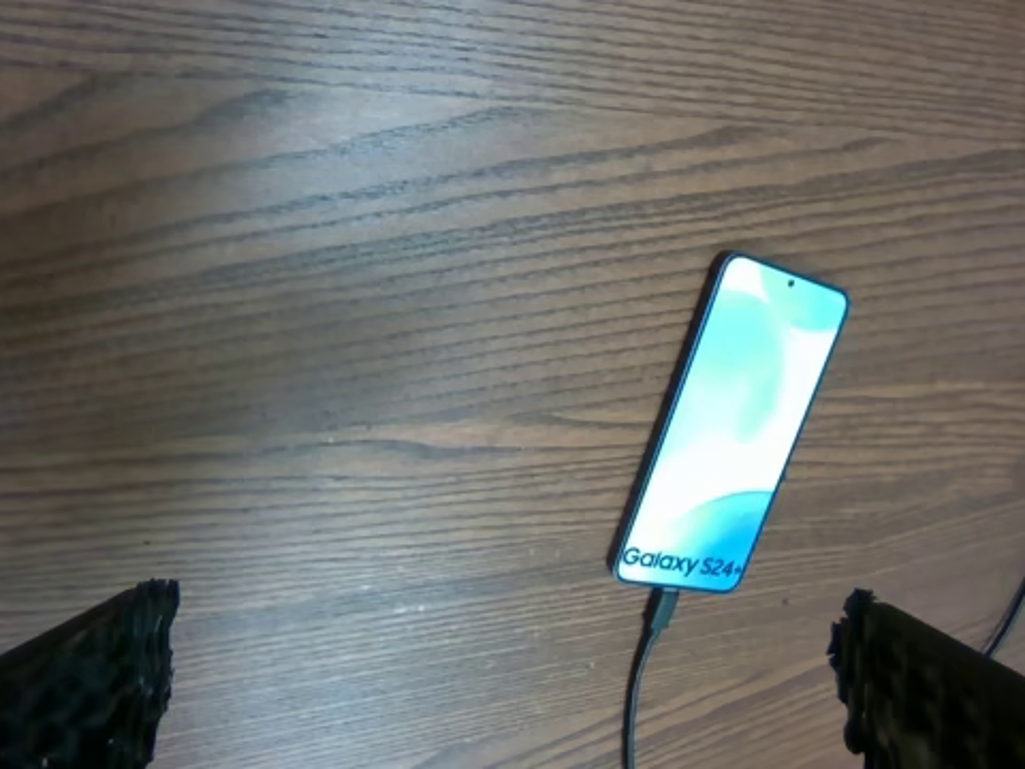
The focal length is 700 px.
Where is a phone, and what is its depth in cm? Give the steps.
Location: (769, 312)
Endpoints: (664, 585), (787, 271)
Span in the image = √((787 - 664)² + (585 - 271)²) = 337 px
True span ≈ 15.5 cm
Distance from the camera = focal length × true span / span in the image = 700 × 15.5 / 337 = 32.2 cm
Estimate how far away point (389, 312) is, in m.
0.259
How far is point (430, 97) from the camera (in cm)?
24.2
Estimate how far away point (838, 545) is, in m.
0.378
